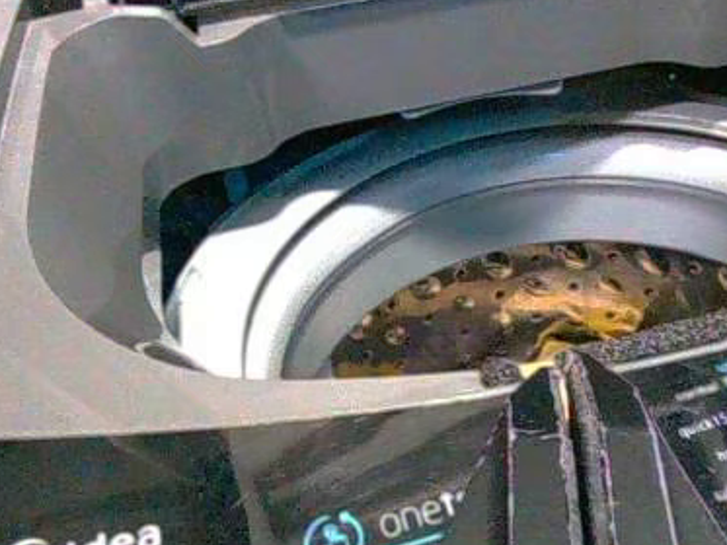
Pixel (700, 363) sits 17.5 centimeters from the camera.
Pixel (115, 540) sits 16.2 centimeters from the camera.
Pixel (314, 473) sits 16.8 centimeters from the camera.
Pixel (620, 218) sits 54.2 centimeters from the camera.
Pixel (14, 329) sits 21.4 centimeters from the camera.
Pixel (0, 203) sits 25.8 centimeters from the camera.
